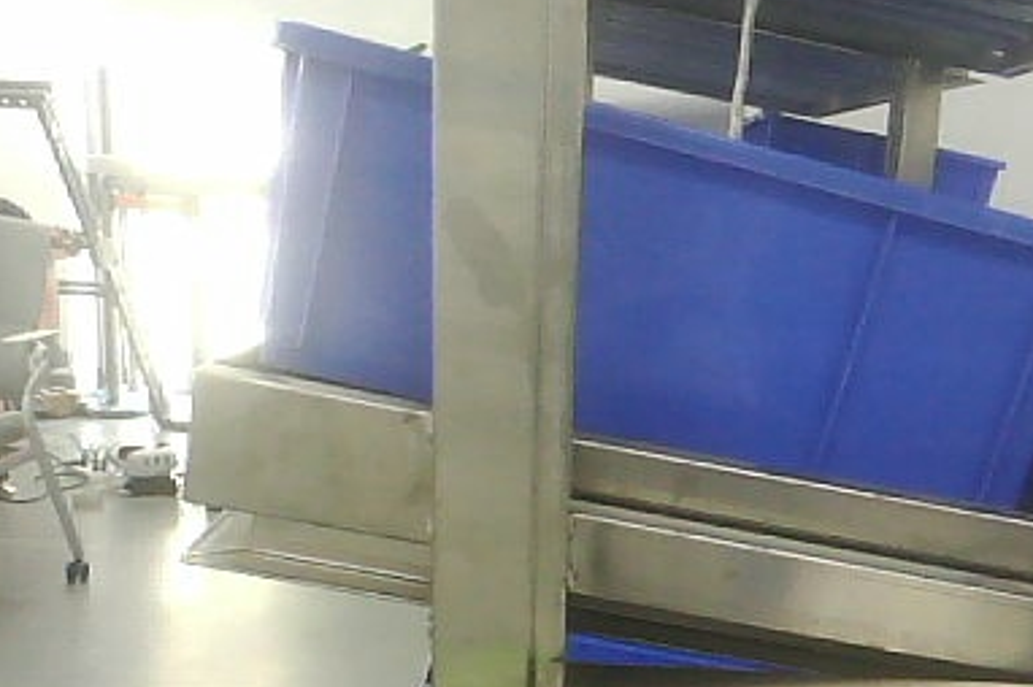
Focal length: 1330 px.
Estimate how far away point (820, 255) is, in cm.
71.7
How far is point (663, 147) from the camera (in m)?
0.679
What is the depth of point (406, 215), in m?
0.664
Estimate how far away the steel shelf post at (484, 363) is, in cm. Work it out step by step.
Physical span ≈ 6.1 cm
Endpoints: (437, 363), (572, 364)
Span in pixels = sqrt((572 - 437)^2 + (364 - 363)^2) = 135 px
Depth = focal length * physical span / span in pixels = 1330 * 6.1 / 135 = 60.1 cm
